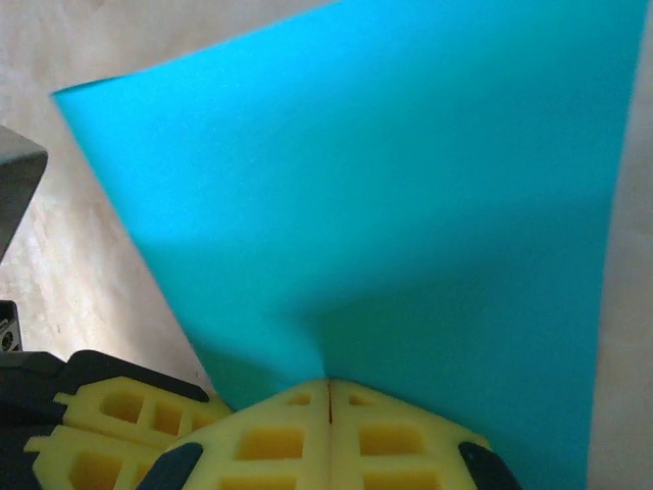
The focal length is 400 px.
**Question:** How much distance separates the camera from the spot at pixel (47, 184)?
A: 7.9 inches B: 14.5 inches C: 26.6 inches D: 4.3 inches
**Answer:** A

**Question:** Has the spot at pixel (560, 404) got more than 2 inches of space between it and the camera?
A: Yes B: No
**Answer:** A

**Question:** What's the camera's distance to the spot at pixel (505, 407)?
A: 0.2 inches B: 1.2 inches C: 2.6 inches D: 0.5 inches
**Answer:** C

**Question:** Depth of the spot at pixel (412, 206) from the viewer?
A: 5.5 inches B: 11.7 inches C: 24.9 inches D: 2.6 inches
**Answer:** D

